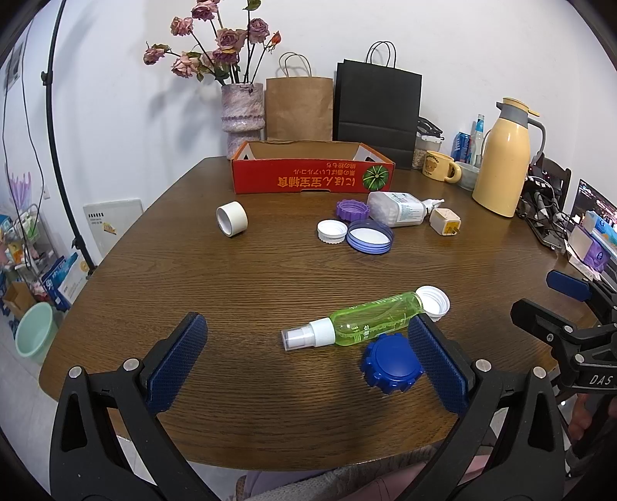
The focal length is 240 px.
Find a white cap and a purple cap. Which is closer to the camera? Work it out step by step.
White cap: pixel (332, 230), depth ≈ 31.8 cm
Purple cap: pixel (352, 210), depth ≈ 36.6 cm
Comparison: 31.8 < 36.6
Closer to the camera: white cap
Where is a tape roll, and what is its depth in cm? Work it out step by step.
Location: (231, 218)
Opposite edges: (225, 204), (239, 233)
Apparent size = √((239 - 225)² + (233 - 204)²) = 32 px
Actual size ≈ 4.4 cm
Depth = focal length · actual size / apparent size = 240 · 4.4 / 32 = 33.0 cm
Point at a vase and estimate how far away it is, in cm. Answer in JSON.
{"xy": [243, 116], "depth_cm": 56.3}
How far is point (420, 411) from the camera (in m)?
0.14
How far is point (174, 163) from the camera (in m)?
0.72
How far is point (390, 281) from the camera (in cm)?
26.1
